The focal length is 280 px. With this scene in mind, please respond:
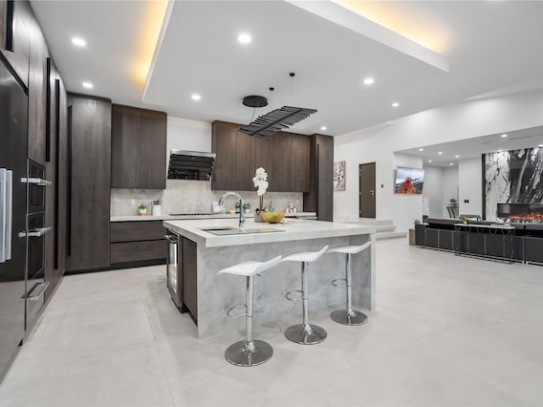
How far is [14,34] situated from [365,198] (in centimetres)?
1017

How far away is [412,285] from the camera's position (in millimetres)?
4055

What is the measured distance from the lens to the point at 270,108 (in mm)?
5063

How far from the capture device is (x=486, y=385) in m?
1.79

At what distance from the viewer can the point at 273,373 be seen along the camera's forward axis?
1.97 m

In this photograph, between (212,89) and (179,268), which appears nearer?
(179,268)

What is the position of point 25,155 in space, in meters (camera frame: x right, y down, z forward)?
(-2.02, -0.40, 2.41)

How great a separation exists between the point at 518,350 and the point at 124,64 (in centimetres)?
524

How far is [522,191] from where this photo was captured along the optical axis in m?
8.48

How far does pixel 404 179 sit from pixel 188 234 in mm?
8798

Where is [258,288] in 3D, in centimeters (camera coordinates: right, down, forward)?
(-12, 84, 283)

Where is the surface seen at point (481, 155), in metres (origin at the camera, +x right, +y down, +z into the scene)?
(7.36, -1.69, 9.70)

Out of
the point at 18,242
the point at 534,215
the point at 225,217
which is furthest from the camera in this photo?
the point at 534,215

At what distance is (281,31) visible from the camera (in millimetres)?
2749

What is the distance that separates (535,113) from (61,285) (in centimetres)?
976

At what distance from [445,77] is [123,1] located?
13.8 feet

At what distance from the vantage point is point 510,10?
9.01 ft

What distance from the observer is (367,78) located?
385cm

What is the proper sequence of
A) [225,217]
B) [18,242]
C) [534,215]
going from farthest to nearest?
[534,215], [225,217], [18,242]

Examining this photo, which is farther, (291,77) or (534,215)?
(534,215)

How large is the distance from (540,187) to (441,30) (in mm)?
7998

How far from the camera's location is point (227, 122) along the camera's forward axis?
20.2 feet

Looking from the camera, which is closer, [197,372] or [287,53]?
[197,372]
